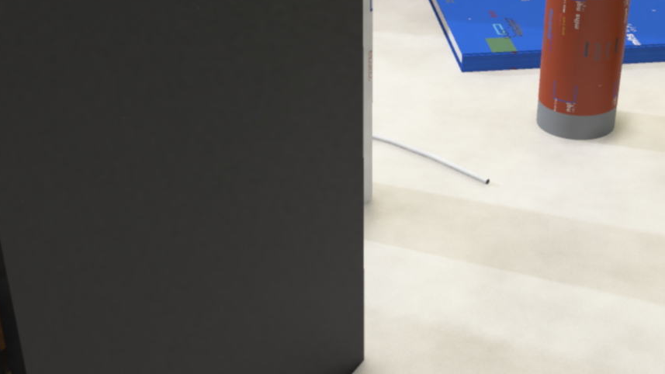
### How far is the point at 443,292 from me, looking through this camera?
~49.2 cm

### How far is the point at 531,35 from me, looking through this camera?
~71.5 cm

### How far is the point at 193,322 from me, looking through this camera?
~32.9 cm

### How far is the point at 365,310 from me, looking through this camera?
~48.1 cm

